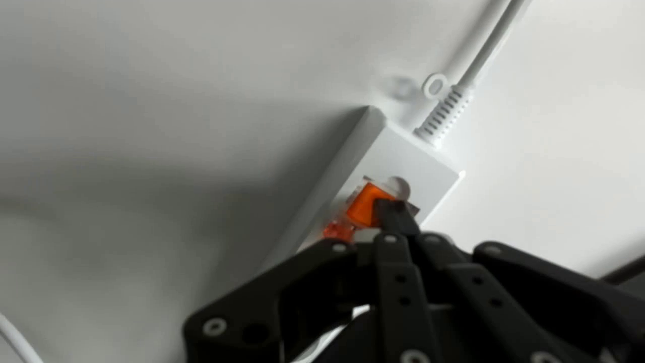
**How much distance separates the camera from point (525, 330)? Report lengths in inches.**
roughly 3.0 inches

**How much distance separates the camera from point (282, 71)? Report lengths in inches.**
roughly 7.3 inches

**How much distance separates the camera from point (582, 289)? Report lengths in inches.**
roughly 4.0 inches

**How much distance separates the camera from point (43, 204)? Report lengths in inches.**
roughly 8.3 inches

